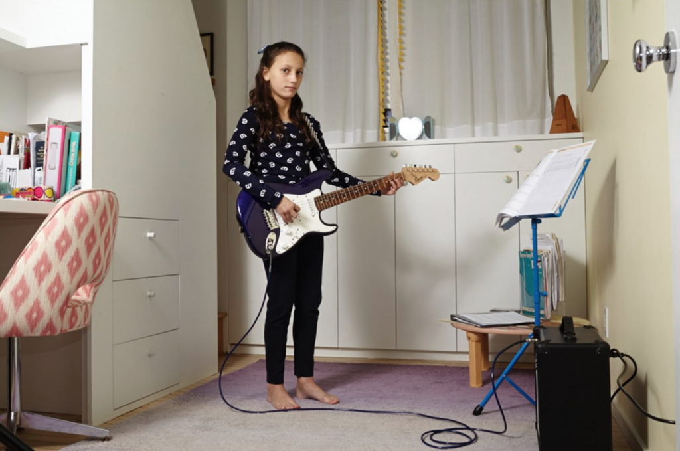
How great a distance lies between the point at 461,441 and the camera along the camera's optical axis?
5.69 feet

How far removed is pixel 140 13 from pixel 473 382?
1817 mm

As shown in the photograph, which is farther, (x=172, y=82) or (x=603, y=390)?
(x=172, y=82)

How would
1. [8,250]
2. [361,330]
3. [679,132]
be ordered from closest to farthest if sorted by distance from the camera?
[679,132], [8,250], [361,330]

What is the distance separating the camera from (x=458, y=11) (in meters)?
3.23

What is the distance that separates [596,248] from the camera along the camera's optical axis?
243 centimetres

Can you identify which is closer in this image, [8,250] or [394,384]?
[8,250]

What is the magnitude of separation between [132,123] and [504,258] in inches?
68.6

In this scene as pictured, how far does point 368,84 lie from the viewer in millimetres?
3359

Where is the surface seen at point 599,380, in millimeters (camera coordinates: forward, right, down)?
(1375, 577, 346)

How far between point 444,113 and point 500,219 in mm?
1429

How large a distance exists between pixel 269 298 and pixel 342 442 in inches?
25.0

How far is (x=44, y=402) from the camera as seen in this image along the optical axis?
2.10 m

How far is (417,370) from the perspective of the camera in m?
2.75

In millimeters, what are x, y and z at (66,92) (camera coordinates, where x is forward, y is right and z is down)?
(2348, -1038, -504)

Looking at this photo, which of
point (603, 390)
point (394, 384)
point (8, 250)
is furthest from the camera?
point (394, 384)

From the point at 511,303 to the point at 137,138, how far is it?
1.80 m

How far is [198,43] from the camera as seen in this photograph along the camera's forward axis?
2666 mm

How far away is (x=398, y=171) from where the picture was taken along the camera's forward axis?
3008mm

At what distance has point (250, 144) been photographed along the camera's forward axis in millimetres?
2188

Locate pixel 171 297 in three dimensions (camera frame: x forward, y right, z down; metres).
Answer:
(2.40, -0.65, 0.28)

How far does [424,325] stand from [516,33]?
1.56 metres

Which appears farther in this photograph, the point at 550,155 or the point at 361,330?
the point at 361,330
